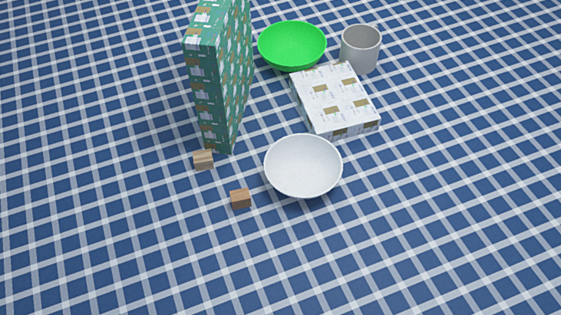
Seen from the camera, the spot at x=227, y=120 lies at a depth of 87.8 centimetres.
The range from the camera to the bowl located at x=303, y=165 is 93.5 centimetres.
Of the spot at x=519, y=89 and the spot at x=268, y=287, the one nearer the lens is the spot at x=268, y=287.
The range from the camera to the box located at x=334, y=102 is 98.8 centimetres.
